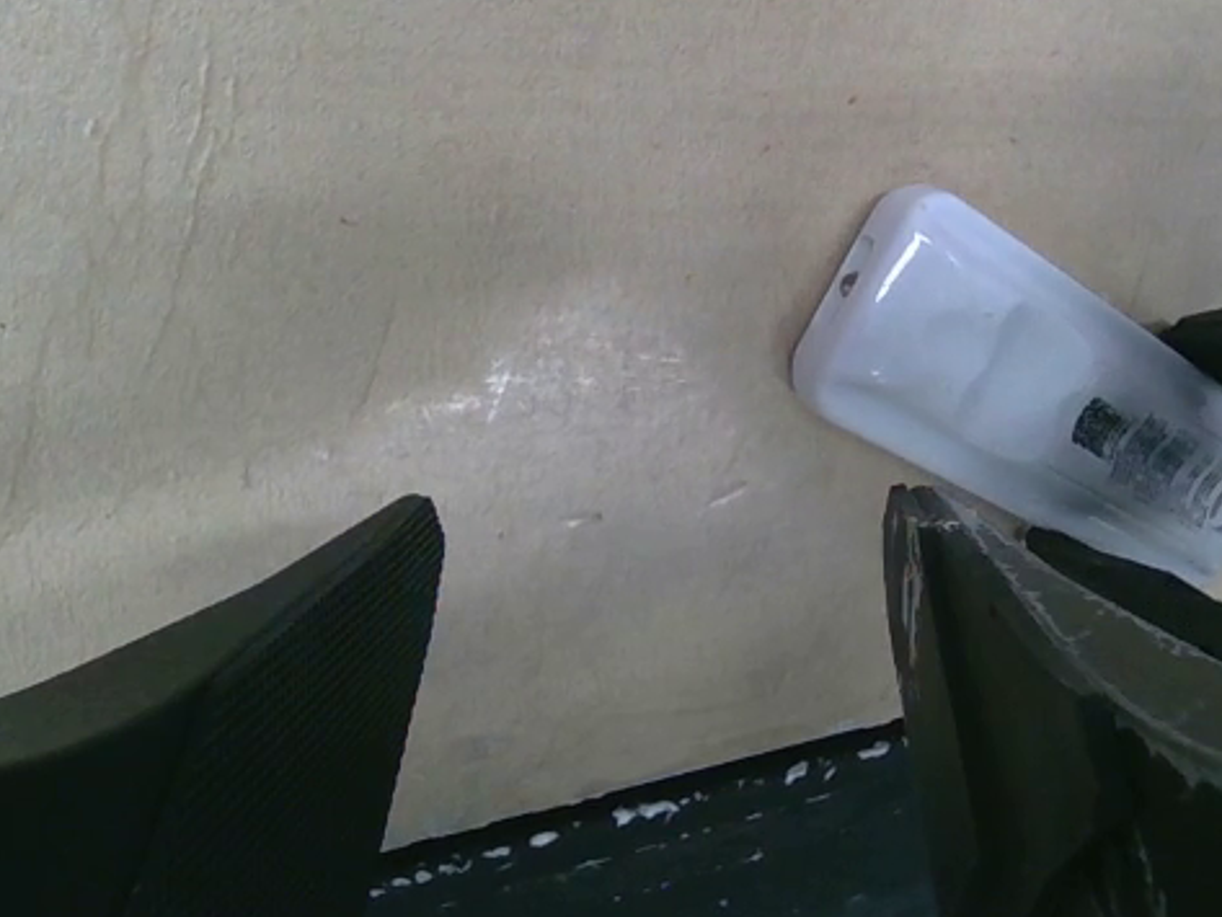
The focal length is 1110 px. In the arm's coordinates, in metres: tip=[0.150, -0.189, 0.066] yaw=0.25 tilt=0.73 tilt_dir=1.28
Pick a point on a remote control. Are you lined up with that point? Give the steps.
Remote control: at (1032, 388)
Spot straight below the gripper: (549, 388)
Error right in the image ≈ 0.091 m
Error up in the image ≈ -0.005 m
Image right, in the arm's axes = (cos(yaw), sin(yaw)) = (cos(0.25), sin(0.25)) = (0.969, 0.247)
Image up, in the arm's axes = (-sin(yaw), cos(yaw)) = (-0.247, 0.969)
Move = error right × image right + error up × image up = 0.091 × (0.969, 0.247) + (-0.005) × (-0.247, 0.969) = (0.089, 0.018) m
Goal = tip + move = (0.150, -0.189) + (0.089, 0.018) = (0.239, -0.171) m
Length of the move = √(0.089² + 0.018²) = 0.091 m
Lined up (within 0.02 m)? 0.091 ≥ 0.02, so no
